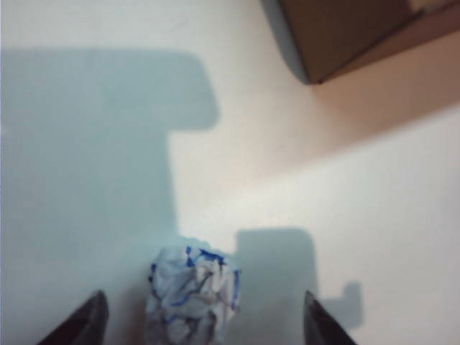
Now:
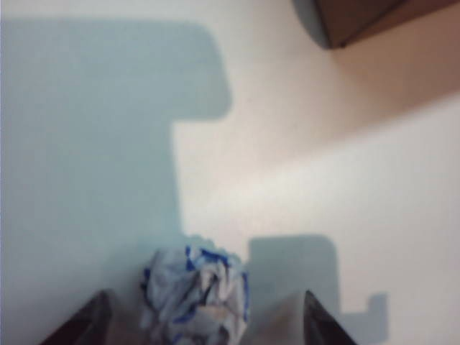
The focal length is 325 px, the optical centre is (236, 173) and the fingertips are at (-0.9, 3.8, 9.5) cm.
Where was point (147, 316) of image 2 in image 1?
[152, 303]
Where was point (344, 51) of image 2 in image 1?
[322, 86]
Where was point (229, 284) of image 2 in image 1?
[222, 278]
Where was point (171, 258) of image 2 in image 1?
[173, 255]
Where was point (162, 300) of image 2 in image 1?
[164, 290]
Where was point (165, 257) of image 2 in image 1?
[169, 254]
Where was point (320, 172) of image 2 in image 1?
[304, 183]
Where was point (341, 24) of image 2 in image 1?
[319, 63]
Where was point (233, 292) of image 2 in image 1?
[224, 285]
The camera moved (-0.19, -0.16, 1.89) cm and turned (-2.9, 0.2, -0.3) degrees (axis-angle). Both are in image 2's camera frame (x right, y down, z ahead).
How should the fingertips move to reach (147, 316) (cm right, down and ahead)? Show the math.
Same point in image 1: (152, 303)
Lens distortion: small
With the camera's turn undone = (152, 303) rotated by (2.9, -0.2, 0.3) degrees = (152, 284)
Shift in y = 284 - 316 = -32 px
Pixels from centre = 284 - 173 = 111 px
Depth = (focal length * move down - pixels from centre * move ahead) / shift = (325 * (-0.16) - 111 * 1.89) / (-32) = (-52 - 209.79) / (-32) = -261.79 / (-32) = 8.2 cm
Right of the camera = (x - centre x) * depth / focal length = (147 - 236) * 8.2 / 325 = -2.2 cm
Down from the camera = (y - centre y) * depth / focal length = (316 - 173) * 8.2 / 325 = 3.6 cm
Offset = (right, down, depth) - fingertips = (-2.2, 3.6, 8.2) - (-0.9, 3.8, 9.5) = (-1.3, -0.2, -1.3) cm
If I closed now, would that point be between the fingertips? yes
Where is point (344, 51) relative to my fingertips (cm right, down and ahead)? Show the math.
Same point in image 1: (322, 86)
Lens distortion: small
With the camera's turn undone = (322, 86) rotated by (2.9, -0.2, 0.3) degrees = (323, 69)
Shift in x = 323 - 344 = -21 px
Pixels from centre = 323 - 236 = 87 px
Depth = (focal length * move right - pixels from centre * move ahead) / shift = (325 * (-0.19) - 87 * 1.89) / (-21) = (-61.75 - 164.43) / (-21) = -226.18 / (-21) = 10.8 cm
Right of the camera = (x - centre x) * depth / focal length = (344 - 236) * 10.8 / 325 = 3.6 cm
Down from the camera = (y - centre y) * depth / focal length = (51 - 173) * 10.8 / 325 = -4.1 cm
Offset = (right, down, depth) - fingertips = (3.6, -4.1, 10.8) - (-0.9, 3.8, 9.5) = (4.5, -7.9, 1.3) cm
If I closed now, would that point be between the fingertips? no
